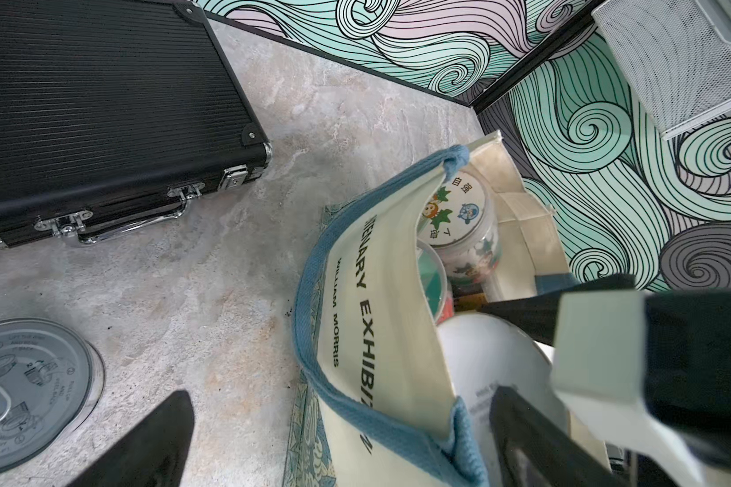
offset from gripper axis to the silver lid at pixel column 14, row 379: 183 mm to the left and 58 mm down.
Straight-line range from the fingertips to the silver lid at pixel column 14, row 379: 199 mm.
